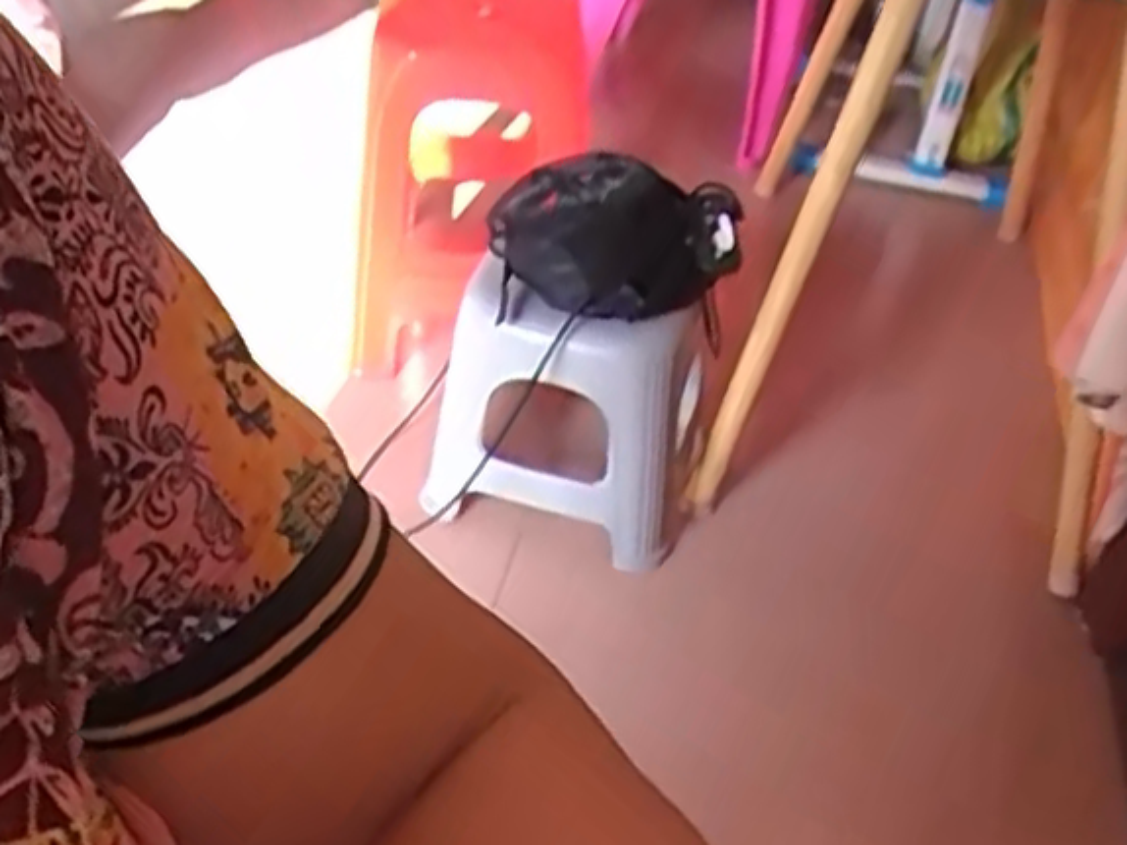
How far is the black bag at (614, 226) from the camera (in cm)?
131.6
